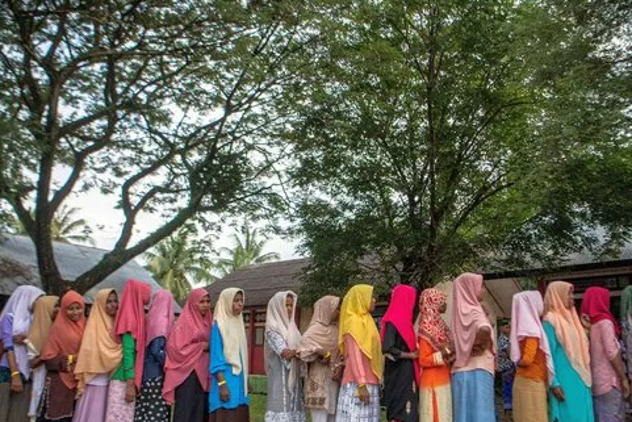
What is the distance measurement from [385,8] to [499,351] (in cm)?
673

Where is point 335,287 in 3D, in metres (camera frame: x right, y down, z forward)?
(0.37, 1.43, 11.07)

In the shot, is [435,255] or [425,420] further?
[435,255]

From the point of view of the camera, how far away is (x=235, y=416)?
5.32 m

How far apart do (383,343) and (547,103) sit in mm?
5877

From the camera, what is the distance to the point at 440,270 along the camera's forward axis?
10881 millimetres

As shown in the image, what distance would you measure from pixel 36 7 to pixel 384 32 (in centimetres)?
585

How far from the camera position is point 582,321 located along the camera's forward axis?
19.0 ft

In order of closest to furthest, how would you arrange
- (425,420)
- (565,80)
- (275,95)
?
1. (425,420)
2. (565,80)
3. (275,95)

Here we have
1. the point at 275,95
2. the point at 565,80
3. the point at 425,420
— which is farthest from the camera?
the point at 275,95

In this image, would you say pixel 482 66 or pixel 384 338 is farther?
pixel 482 66

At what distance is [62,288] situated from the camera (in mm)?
10480

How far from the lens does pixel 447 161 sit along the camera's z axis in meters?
11.1

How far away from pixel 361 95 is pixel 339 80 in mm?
562

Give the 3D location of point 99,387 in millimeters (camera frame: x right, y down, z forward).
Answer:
(-1979, 1612, 5487)

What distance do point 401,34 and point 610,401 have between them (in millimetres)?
7732

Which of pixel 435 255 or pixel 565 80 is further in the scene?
pixel 435 255

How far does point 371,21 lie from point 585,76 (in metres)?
4.06

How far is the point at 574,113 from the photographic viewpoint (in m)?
7.85

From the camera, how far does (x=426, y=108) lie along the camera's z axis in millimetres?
11142

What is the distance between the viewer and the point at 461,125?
10888 mm

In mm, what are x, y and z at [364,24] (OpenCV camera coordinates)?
(908, -3455, 11063)

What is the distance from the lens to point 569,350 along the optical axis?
17.3 ft
